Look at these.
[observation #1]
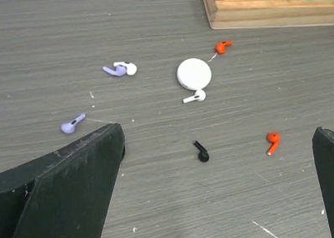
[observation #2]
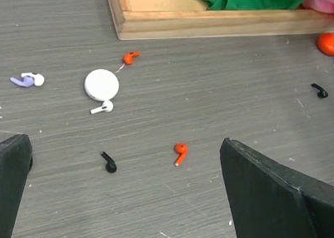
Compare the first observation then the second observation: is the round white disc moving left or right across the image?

Left

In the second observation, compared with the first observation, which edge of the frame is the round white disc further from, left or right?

Right

